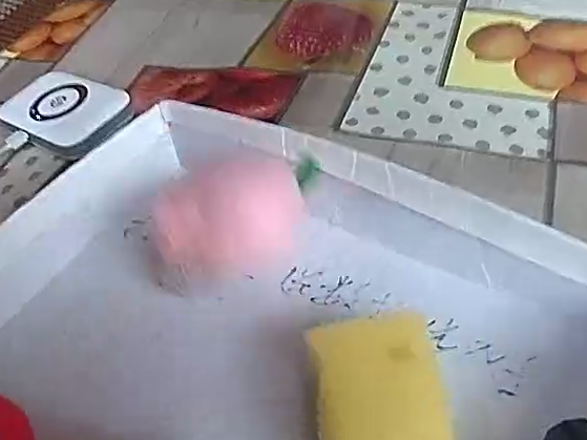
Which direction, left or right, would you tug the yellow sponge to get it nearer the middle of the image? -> Left.
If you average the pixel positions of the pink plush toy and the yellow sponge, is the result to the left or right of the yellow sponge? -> Left.
